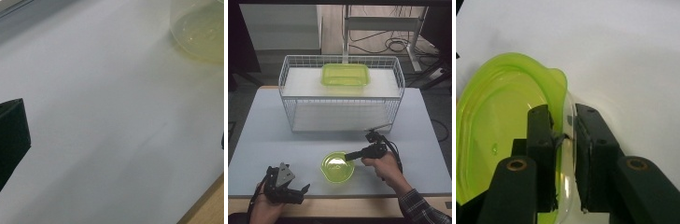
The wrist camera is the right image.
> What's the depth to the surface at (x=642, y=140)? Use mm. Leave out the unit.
148
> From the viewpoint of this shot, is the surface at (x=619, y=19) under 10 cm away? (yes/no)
No.
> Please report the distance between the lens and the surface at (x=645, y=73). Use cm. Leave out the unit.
15.7
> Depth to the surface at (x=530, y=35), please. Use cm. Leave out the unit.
25.0
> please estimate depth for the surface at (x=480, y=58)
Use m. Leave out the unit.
0.313
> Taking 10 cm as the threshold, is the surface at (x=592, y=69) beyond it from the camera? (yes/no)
Yes.
